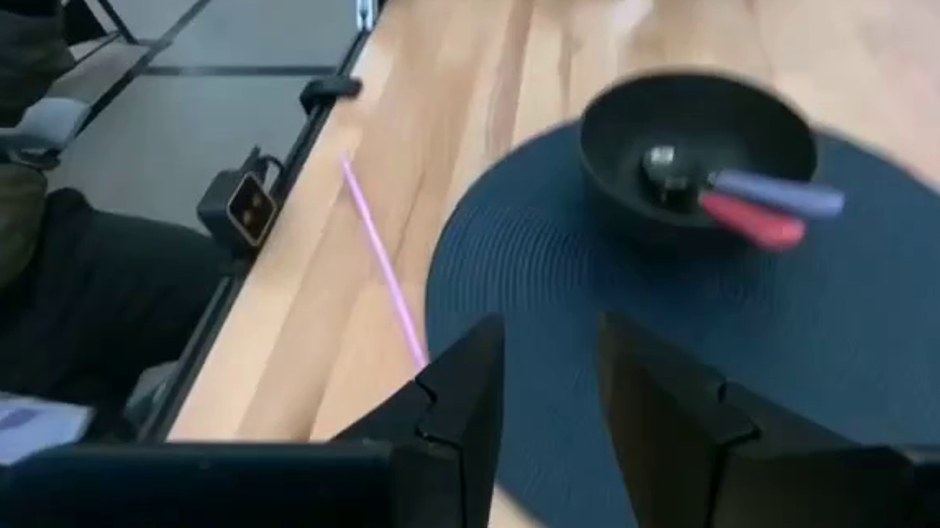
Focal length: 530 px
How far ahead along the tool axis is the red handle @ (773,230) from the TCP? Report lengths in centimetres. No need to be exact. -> 14 centimetres
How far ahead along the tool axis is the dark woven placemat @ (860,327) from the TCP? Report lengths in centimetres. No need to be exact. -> 19 centimetres
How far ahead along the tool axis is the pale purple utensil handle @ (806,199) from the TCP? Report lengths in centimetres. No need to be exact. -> 17 centimetres
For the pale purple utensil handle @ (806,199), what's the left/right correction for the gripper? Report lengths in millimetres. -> 150 millimetres to the right
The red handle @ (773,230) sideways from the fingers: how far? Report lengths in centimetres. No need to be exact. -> 12 centimetres to the right
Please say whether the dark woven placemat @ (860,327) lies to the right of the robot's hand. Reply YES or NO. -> YES
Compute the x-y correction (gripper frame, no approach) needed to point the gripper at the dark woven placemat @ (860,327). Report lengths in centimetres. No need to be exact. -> 21 centimetres to the right; 11 centimetres down
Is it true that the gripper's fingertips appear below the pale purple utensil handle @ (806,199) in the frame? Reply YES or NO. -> YES
